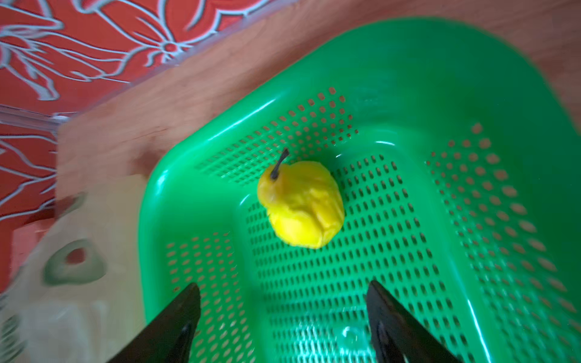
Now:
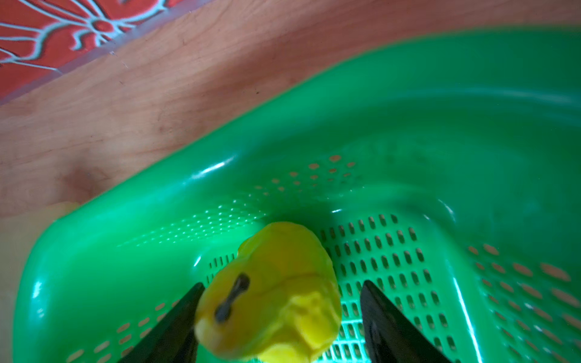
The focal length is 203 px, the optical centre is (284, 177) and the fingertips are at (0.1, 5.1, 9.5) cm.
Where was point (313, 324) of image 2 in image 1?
[324, 210]
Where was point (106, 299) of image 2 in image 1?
[186, 215]
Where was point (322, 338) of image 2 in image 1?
[330, 221]
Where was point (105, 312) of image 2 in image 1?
[185, 224]
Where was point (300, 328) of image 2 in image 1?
[316, 210]
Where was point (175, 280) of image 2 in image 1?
[225, 216]
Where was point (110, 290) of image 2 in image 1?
[189, 210]
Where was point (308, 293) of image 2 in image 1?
[321, 190]
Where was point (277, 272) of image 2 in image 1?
[302, 172]
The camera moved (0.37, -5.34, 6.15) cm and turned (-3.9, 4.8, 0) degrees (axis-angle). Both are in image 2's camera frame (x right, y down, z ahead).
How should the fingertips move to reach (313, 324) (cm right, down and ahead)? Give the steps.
In image 1: (324, 210)
Lens distortion: small
With the camera's turn undone = (324, 210) rotated by (3.9, -4.8, 0) degrees = (306, 196)
Parallax in y = 196 - 324 = -128 px
Pixels from centre = 196 - 177 = 19 px
Depth = (focal length × move down - pixels from centre × move ahead) / parallax = (203 × (-5.34) - 19 × 6.15) / (-128) = (-1084.02 - 116.85) / (-128) = -1200.87 / (-128) = 9.4 cm
Right of the camera ≈ 1.4 cm
Down from the camera ≈ 6.3 cm
From the fingertips = (right, down, depth) - fingertips = (1.4, 6.3, 9.4) - (0.1, 5.1, 9.5) = (1.3, 1.2, -0.1) cm
Between the fingers? maybe
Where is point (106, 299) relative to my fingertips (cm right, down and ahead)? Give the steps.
In image 1: (186, 215)
Lens distortion: small
With the camera's turn undone = (186, 215) rotated by (3.9, -4.8, 0) degrees = (165, 202)
Parallax in y = 202 - 299 = -97 px
Pixels from centre = 202 - 177 = 25 px
Depth = (focal length × move down - pixels from centre × move ahead) / parallax = (203 × (-5.34) - 25 × 6.15) / (-97) = (-1084.02 - 153.75) / (-97) = -1237.77 / (-97) = 12.8 cm
Right of the camera ≈ -11.2 cm
Down from the camera ≈ 7.2 cm
From the fingertips = (right, down, depth) - fingertips = (-11.2, 7.2, 12.8) - (0.1, 5.1, 9.5) = (-11.3, 2.1, 3.3) cm
Between the fingers? no
